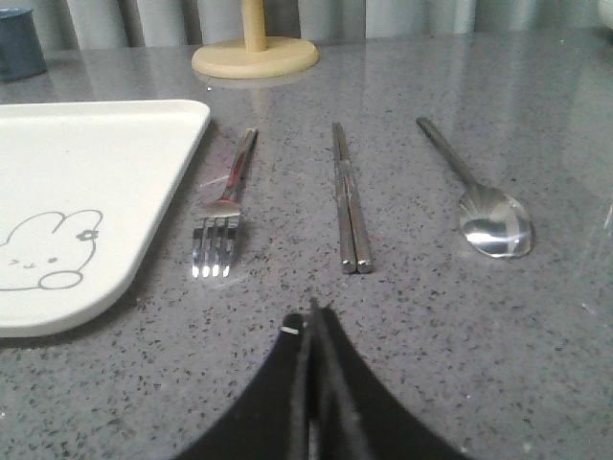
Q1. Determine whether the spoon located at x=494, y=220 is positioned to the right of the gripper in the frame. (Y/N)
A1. Y.

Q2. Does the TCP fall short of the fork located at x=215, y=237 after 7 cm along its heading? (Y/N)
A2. Y.

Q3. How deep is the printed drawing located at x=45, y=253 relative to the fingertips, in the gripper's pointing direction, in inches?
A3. 5.0 in.

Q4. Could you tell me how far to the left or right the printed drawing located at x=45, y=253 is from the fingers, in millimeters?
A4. Left 138 mm.

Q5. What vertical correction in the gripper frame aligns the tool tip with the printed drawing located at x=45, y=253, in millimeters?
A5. Down 33 mm.

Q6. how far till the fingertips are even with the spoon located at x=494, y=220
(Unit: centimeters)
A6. 13.3 cm.

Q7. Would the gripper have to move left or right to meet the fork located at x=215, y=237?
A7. Left.

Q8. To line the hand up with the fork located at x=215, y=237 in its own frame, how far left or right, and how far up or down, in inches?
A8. Left 1.9 in, down 0.9 in.

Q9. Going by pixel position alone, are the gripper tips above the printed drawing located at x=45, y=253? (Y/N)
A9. N.

